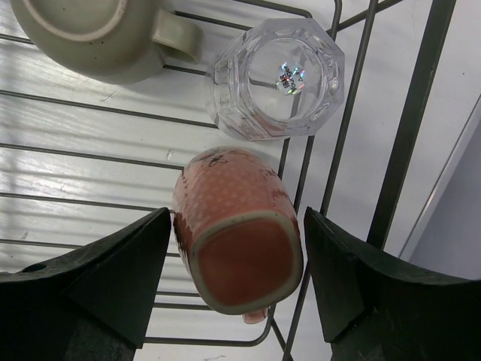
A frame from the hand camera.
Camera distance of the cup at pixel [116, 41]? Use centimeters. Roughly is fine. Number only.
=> 12
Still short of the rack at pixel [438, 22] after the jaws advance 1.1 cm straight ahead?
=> Yes.
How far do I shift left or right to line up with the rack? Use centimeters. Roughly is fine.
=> 7 right
